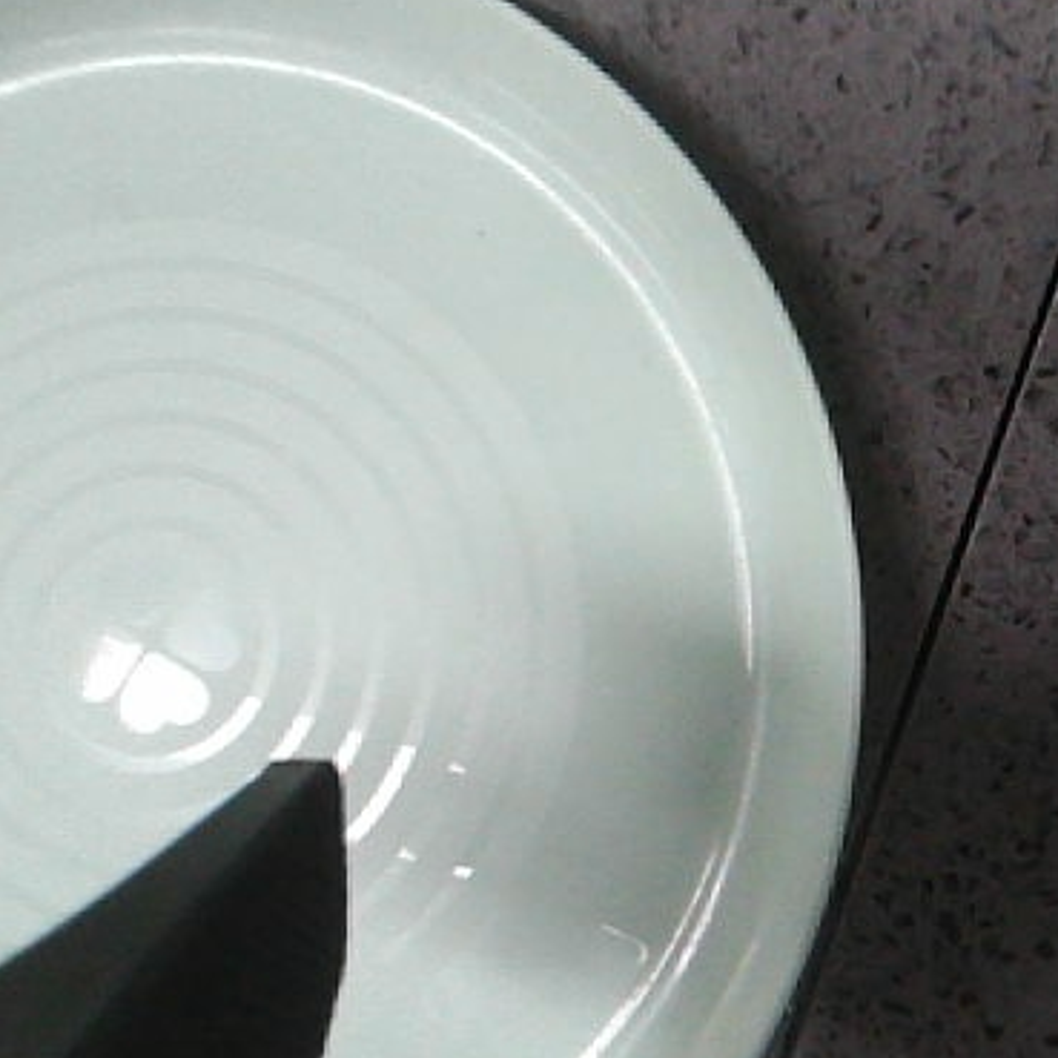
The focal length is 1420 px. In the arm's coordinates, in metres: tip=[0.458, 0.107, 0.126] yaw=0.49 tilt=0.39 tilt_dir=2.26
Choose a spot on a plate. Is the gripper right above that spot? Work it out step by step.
Plate: at (305, 379)
Where the gripper would land: (756, 744)
Gap right in the picture ~ -0.062 m
Gap up in the picture ~ 0.047 m
Picture right, in the arm's axes = (cos(yaw), sin(yaw)) = (cos(0.49), sin(0.49)) = (0.882, 0.471)
Picture up, in the arm's axes = (-sin(yaw), cos(yaw)) = (-0.471, 0.882)
Move = gap right * picture right + gap up * picture up = -0.062 * (0.882, 0.471) + 0.047 * (-0.471, 0.882) = (-0.077, 0.012) m
Target = tip + move = (0.458, 0.107) + (-0.077, 0.012) = (0.381, 0.119) m
Distance to move = sqrt((-0.077)**2 + 0.012**2) = 0.078 m
Lined up (within 0.02 m)? 0.078 >= 0.02, so no
